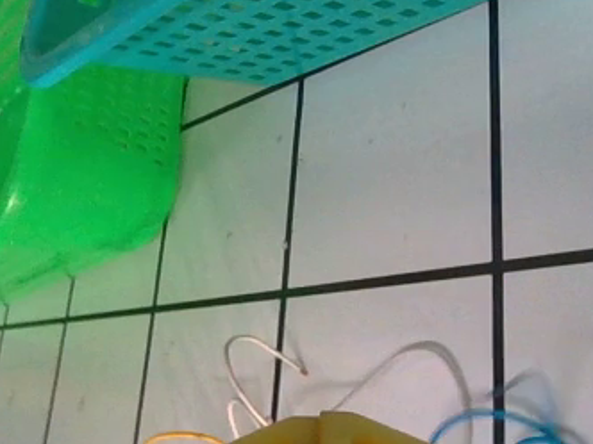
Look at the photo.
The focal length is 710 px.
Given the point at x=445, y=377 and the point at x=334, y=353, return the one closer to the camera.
the point at x=445, y=377
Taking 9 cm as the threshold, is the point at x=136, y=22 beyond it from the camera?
yes
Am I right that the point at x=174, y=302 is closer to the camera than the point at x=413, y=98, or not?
no
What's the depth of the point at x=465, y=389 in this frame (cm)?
21.9 cm
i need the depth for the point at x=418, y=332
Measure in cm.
23.7 cm
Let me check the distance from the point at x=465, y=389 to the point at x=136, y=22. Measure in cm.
15.1 cm
